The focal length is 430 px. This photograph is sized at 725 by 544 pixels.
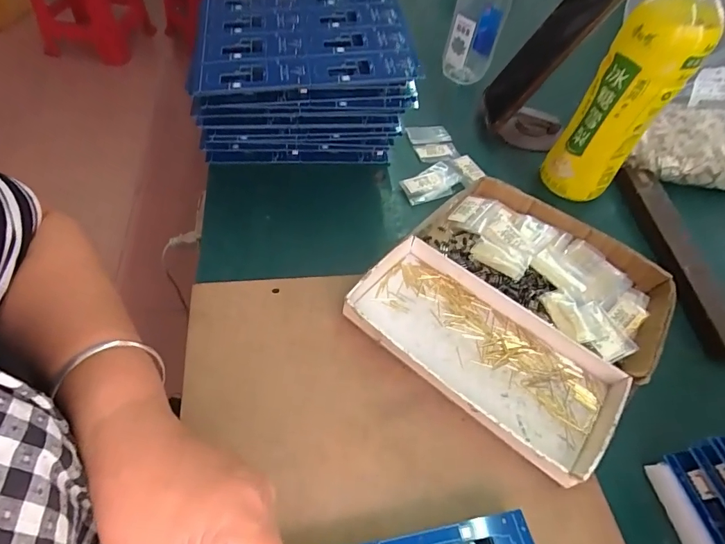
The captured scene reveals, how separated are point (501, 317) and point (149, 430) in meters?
0.264

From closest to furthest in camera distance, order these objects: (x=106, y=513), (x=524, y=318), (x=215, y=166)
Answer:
1. (x=106, y=513)
2. (x=524, y=318)
3. (x=215, y=166)

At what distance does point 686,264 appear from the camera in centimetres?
39.1

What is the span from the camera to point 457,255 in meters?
0.376

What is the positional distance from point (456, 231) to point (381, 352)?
140 millimetres

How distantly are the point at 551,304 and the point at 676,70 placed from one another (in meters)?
0.195

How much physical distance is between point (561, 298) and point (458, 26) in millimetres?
368

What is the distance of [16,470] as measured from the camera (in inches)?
5.87

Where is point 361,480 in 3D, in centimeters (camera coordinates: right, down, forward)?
(-0.1, 12.9, 26.5)

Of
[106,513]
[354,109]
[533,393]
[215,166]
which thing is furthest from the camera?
[215,166]

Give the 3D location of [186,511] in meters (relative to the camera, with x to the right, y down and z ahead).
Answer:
(-0.074, 0.100, 0.174)

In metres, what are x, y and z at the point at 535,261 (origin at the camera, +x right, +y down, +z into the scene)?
(0.144, -0.009, 0.369)

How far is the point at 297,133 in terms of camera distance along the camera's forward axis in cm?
42.1

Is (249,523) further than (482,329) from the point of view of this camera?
No

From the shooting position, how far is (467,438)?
290 mm

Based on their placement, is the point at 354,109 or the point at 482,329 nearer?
the point at 482,329

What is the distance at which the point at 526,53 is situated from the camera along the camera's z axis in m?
0.500

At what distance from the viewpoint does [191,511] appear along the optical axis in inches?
6.85

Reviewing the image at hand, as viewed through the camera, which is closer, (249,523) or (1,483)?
(1,483)

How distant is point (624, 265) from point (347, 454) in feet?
0.930

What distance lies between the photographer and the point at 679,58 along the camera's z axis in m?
0.329

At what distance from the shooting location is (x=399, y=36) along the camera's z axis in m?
0.416

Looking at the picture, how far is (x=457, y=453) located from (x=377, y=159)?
303 mm
